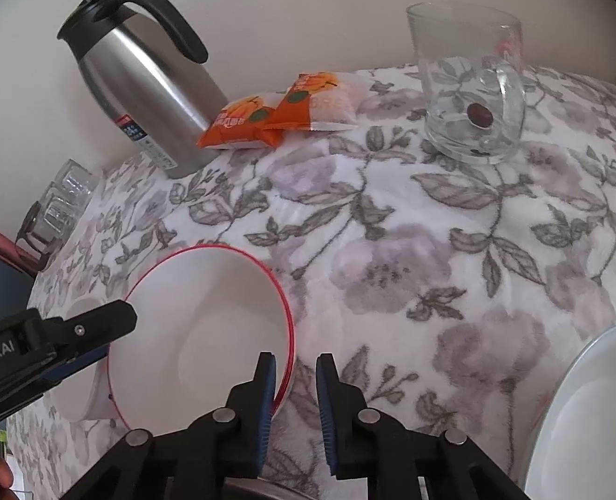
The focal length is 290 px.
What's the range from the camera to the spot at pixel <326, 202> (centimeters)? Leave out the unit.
21.9
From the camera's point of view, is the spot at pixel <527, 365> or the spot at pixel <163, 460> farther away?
spot at pixel <527, 365>
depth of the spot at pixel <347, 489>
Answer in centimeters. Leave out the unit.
11.4
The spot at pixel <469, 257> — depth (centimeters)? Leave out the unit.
15.7
